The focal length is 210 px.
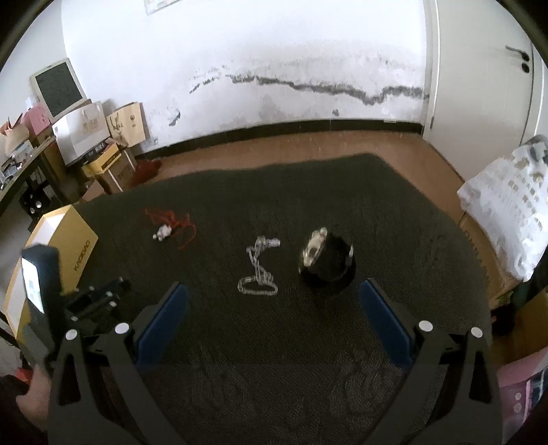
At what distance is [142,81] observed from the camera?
3.553 ft

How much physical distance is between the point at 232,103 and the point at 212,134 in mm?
306

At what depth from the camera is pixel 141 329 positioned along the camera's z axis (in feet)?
0.206

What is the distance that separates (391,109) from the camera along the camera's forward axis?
4.123 feet

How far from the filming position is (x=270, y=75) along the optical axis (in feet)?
3.812

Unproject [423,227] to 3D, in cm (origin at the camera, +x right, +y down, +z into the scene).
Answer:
(22.8, 0.4, 26.5)

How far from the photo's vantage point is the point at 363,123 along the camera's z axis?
1.375 m

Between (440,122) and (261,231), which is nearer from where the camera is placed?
(261,231)

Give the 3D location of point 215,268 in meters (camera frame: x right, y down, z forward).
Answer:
(-0.081, 0.059, 0.272)

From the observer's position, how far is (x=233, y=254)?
0.284m

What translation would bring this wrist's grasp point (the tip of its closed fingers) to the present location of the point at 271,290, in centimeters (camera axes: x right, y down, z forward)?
(-0.5, 4.2, 11.1)

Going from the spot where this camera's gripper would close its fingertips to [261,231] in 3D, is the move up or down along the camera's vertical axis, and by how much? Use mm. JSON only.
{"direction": "up", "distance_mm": 27}

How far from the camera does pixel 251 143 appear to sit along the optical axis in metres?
1.476

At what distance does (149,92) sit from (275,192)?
158.1 centimetres

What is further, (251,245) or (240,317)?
(251,245)

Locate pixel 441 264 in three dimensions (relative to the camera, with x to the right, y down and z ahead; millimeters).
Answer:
(230, 55, 220)

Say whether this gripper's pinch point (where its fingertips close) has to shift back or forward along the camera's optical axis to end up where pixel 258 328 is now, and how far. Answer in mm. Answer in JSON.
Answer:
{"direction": "forward", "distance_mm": 82}

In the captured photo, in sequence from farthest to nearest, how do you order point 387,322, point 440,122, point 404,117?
1. point 404,117
2. point 440,122
3. point 387,322

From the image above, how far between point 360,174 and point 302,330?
294 mm

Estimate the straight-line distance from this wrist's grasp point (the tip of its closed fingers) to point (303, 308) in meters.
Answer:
0.112

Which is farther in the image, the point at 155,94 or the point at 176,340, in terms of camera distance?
the point at 155,94

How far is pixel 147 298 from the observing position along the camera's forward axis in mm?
249

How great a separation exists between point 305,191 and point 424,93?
166.3 centimetres

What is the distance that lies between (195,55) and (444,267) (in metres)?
1.650

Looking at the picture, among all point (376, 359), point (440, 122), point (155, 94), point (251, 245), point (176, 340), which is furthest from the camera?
point (155, 94)

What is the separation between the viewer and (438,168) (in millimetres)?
1050

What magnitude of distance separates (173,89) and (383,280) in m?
1.686
